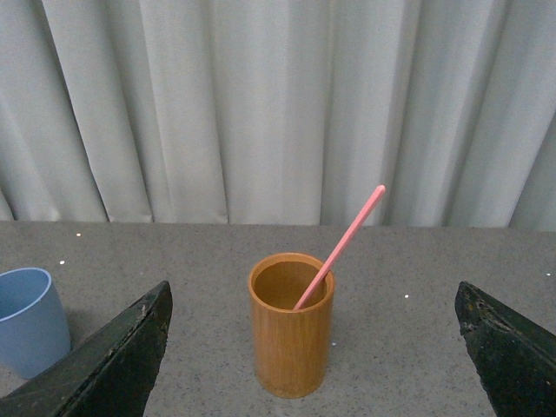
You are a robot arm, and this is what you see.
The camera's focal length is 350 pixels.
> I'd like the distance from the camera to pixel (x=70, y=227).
0.627 meters
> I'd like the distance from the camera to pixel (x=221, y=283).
0.504 meters
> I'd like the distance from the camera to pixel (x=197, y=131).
0.542 meters
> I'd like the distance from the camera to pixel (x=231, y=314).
0.454 meters
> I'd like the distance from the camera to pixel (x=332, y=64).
0.531 meters
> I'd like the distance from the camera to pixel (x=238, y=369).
0.384 meters
